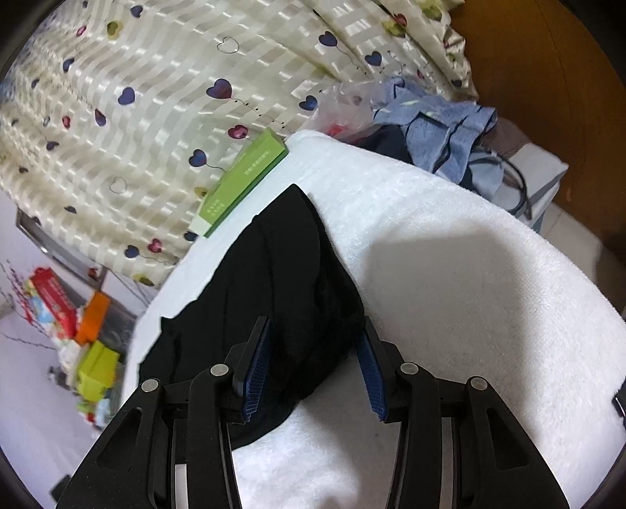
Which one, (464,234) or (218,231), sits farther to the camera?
(218,231)

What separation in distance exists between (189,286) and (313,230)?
313 millimetres

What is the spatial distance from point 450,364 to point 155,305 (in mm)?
652

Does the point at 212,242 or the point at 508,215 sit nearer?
the point at 508,215

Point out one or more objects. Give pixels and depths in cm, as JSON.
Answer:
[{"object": "pants", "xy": [273, 282], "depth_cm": 16.5}]

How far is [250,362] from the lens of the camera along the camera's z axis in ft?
0.272

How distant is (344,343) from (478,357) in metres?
0.064

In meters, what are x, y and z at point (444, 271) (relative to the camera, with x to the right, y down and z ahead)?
(0.067, 0.005, 0.109)

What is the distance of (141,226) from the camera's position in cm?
50.7

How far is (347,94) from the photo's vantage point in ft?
1.412

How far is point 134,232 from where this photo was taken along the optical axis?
0.525 meters

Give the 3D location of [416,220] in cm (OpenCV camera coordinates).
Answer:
(6.5, -2.6, 13.7)

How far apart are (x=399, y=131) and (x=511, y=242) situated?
38.6 cm

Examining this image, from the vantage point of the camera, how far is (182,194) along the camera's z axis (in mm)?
569

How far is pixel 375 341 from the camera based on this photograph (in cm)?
9.3

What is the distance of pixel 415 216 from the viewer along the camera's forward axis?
0.457 feet

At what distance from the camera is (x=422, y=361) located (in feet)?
0.307

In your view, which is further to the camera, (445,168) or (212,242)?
(212,242)
